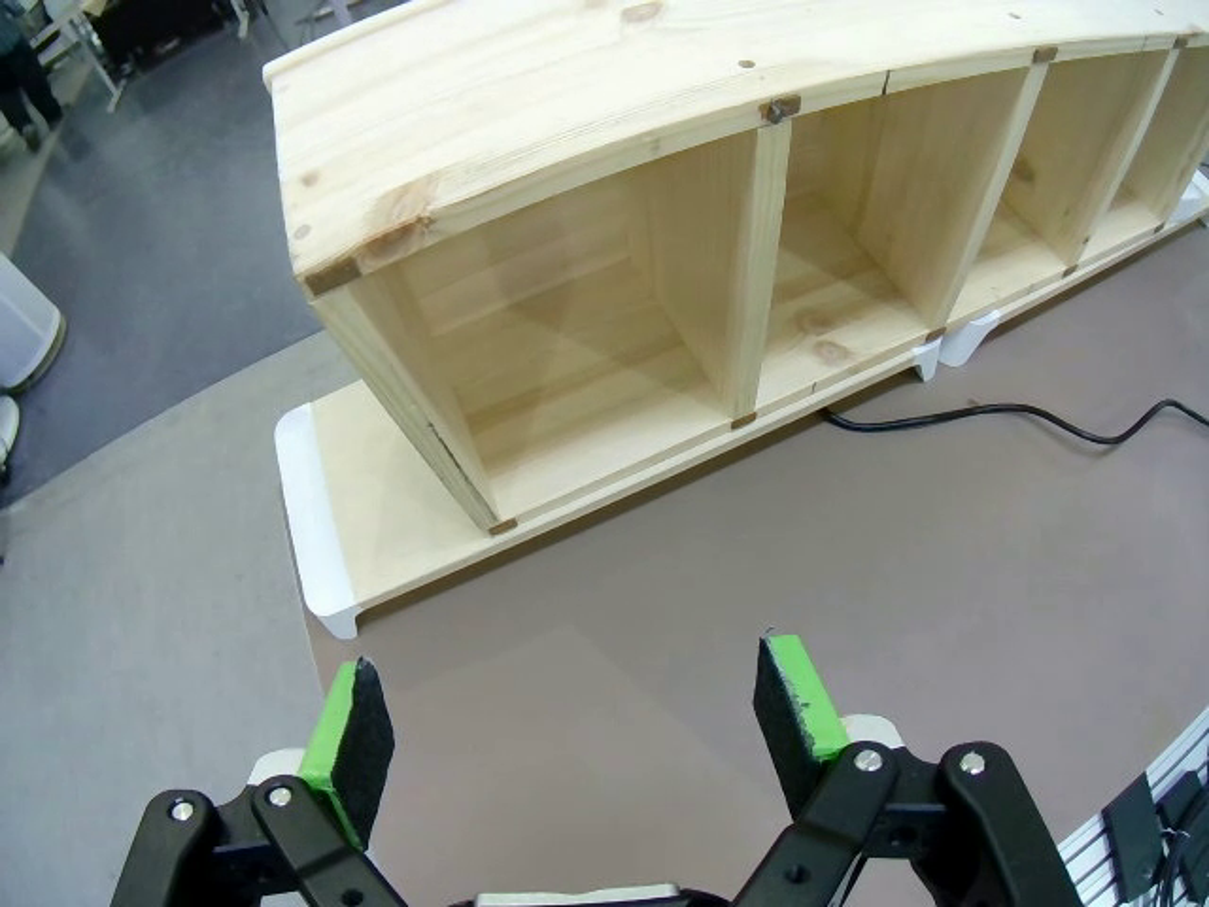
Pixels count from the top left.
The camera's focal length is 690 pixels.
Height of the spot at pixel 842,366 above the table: 7 centimetres
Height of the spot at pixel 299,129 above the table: 33 centimetres
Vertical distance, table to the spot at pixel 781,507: 0 centimetres
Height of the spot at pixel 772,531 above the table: 0 centimetres
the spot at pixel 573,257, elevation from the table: 8 centimetres
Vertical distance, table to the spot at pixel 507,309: 6 centimetres
